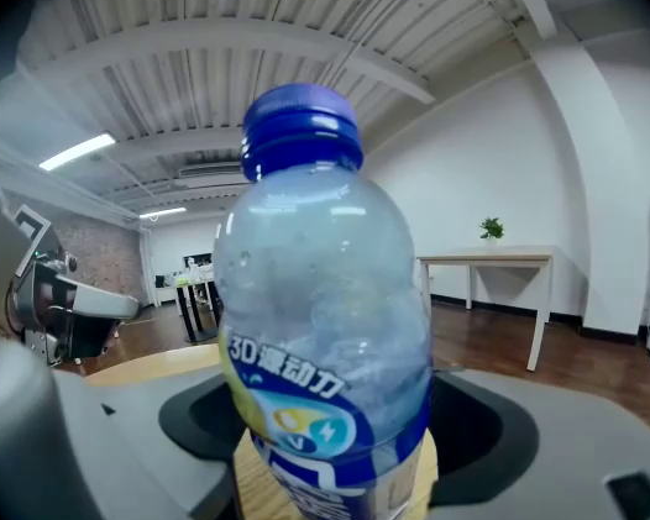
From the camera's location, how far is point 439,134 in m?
1.86

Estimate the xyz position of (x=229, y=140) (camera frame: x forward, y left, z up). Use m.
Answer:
(2.371, 1.398, 1.746)

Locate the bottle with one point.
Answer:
[318, 369]

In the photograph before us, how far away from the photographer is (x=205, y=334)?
2206 millimetres

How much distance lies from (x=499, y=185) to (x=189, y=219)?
6087 mm

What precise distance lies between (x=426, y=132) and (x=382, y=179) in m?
1.05

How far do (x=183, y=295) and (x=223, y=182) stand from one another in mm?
2444

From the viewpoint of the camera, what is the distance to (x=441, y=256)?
3.924 ft

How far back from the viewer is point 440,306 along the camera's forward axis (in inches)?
80.46

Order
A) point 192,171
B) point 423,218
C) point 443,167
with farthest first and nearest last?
point 192,171
point 423,218
point 443,167

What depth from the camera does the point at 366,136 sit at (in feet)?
9.71

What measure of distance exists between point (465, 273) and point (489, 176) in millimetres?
1130

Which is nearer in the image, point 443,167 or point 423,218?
point 443,167

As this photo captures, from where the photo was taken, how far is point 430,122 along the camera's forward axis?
6.317 ft

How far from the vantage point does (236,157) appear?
10.634 feet

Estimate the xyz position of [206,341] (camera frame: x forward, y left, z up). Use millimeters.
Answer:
(1963, 1448, -956)

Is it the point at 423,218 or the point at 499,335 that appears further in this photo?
the point at 423,218

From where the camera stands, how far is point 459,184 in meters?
1.80
